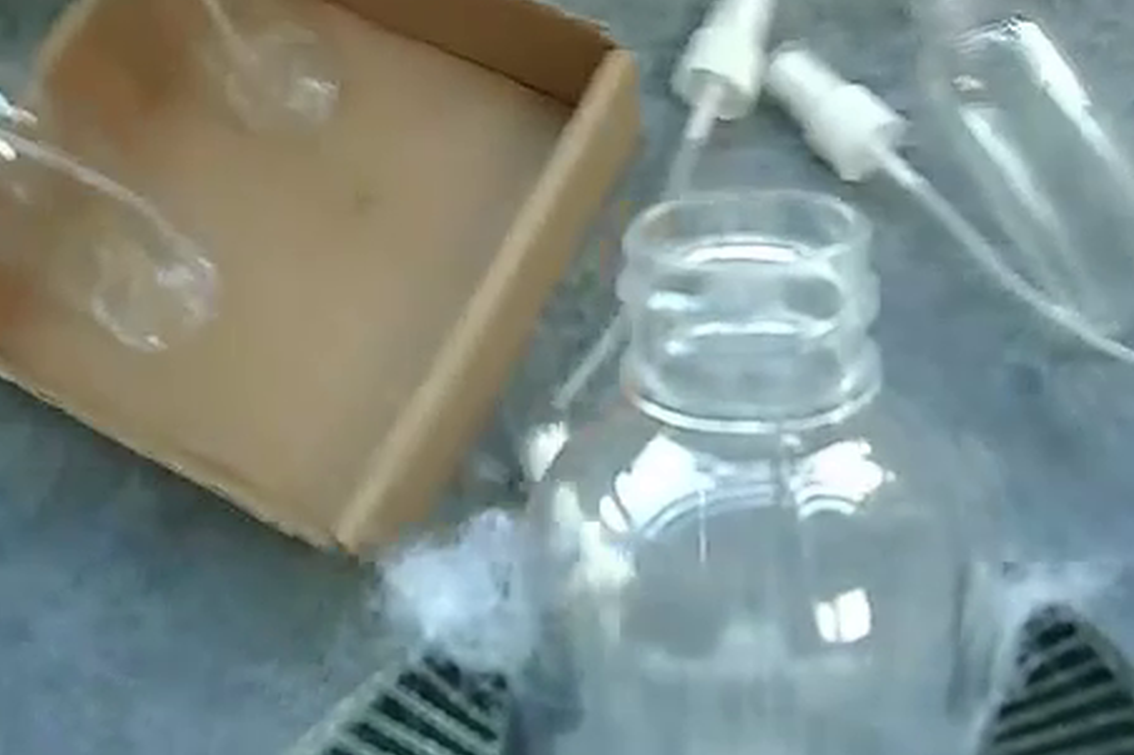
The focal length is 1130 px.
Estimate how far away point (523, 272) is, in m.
0.288
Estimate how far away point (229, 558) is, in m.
0.312
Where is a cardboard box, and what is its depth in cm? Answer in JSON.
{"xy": [392, 249], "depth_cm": 33.1}
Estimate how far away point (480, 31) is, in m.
0.333
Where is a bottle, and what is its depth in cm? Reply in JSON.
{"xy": [58, 219], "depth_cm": 33.3}
